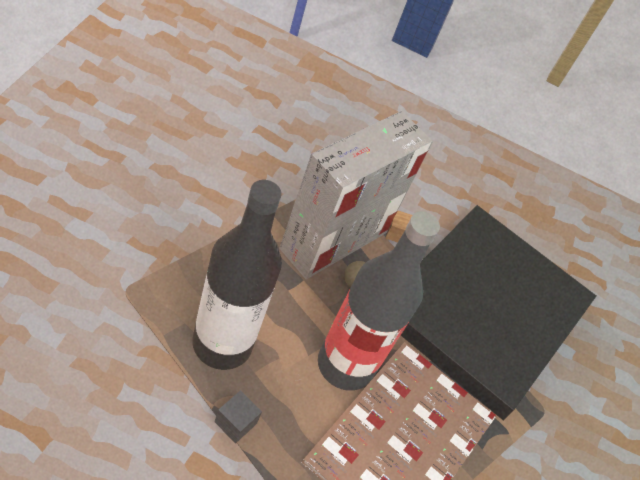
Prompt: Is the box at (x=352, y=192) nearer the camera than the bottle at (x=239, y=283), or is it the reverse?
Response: The nearer one is the bottle.

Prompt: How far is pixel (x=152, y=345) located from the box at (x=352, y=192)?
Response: About 0.306 metres, straight-line.

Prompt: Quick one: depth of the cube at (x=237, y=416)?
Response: Close to 0.912 metres.

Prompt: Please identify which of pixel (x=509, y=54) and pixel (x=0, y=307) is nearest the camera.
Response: The nearer one is pixel (x=0, y=307).

